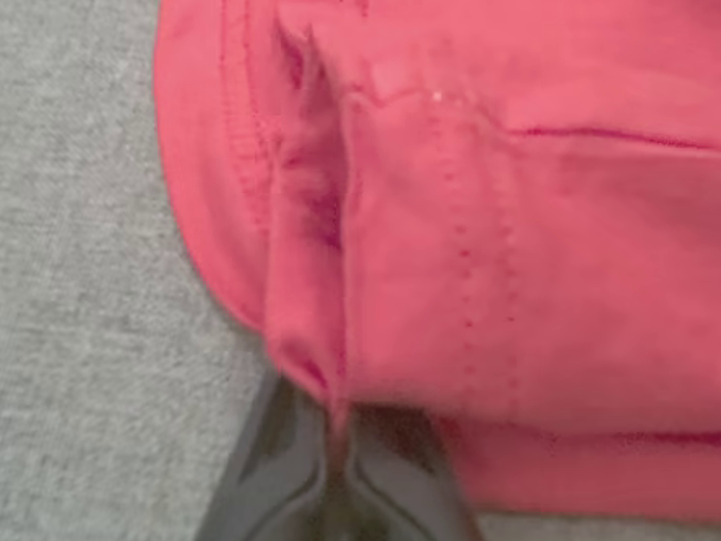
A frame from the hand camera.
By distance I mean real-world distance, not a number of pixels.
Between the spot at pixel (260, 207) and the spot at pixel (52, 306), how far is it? 3 centimetres
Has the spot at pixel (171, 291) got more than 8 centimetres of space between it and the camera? Yep
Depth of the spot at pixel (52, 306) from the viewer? 10 centimetres
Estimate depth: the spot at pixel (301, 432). 8 centimetres
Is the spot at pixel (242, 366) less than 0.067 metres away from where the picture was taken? Nope
